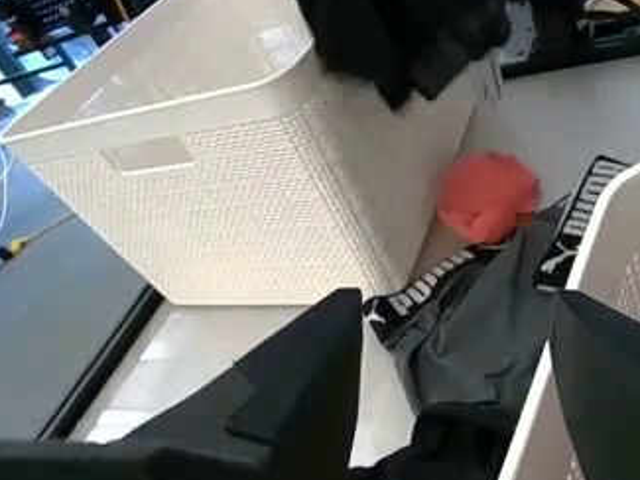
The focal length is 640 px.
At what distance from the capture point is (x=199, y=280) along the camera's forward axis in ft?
1.94

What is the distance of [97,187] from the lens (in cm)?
52.3

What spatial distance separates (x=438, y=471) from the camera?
0.36 meters

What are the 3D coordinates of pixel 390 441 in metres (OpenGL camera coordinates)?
(0.048, -0.133, -0.426)

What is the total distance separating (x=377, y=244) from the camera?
475mm

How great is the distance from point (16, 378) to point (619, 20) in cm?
228.4

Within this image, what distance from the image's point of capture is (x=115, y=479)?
3.7cm

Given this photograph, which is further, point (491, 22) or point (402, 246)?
point (402, 246)

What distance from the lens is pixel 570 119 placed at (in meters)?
0.60

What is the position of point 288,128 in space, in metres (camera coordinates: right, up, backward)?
(-0.019, 0.069, -0.397)

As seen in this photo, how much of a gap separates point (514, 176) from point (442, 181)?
0.282 feet

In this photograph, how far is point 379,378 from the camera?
470 millimetres

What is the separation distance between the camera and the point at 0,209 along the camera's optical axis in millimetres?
3642

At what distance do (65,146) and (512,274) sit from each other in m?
0.34

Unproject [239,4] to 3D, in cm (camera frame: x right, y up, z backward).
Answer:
(-9.5, 28.1, -75.9)

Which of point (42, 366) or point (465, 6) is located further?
point (42, 366)

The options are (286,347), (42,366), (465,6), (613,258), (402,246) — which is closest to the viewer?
(286,347)

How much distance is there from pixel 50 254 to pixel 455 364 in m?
2.86

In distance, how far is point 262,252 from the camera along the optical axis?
1.705 feet

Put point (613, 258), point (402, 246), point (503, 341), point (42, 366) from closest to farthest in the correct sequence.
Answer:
point (613, 258) → point (503, 341) → point (402, 246) → point (42, 366)

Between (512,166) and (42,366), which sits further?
(42,366)

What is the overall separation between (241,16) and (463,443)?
0.58 meters

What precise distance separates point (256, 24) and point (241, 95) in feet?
1.39
